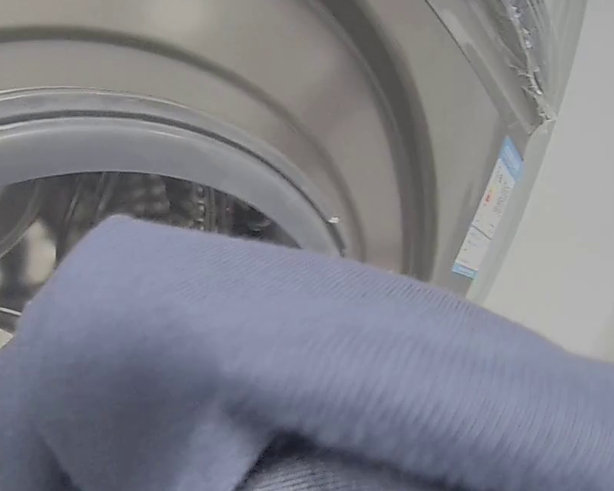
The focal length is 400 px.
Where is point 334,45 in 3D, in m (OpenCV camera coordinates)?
(0.012, -0.079, 0.152)

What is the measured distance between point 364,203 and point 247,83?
0.299 ft

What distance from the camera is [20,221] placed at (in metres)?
0.312

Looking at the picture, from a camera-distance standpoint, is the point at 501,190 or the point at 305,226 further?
the point at 501,190

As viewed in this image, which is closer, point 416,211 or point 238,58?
point 238,58

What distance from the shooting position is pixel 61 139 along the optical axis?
0.304 feet

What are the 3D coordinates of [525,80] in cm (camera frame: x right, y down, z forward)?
(15.3, -12.0, 25.7)

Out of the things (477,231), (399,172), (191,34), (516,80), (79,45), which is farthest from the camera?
(477,231)

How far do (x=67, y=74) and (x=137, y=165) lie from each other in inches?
1.29

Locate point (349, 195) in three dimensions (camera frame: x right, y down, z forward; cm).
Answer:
(2.0, -2.4, 19.4)

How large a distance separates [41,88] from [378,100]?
0.135 m

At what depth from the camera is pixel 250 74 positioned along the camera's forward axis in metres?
0.135

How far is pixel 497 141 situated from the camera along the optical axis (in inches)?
10.53

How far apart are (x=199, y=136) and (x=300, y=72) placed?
0.166 feet

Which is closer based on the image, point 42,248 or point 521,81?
point 521,81

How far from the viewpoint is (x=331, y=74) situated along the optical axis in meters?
0.157

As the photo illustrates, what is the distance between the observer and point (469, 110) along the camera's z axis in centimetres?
22.5

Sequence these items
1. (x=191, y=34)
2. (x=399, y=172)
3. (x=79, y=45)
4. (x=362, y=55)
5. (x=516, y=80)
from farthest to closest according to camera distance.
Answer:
1. (x=516, y=80)
2. (x=399, y=172)
3. (x=362, y=55)
4. (x=191, y=34)
5. (x=79, y=45)

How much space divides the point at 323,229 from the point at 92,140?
4.24 inches

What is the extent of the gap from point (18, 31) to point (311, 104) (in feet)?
0.346

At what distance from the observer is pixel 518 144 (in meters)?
0.302

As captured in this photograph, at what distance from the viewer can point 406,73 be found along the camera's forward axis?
0.176m

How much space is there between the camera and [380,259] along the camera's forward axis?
233mm
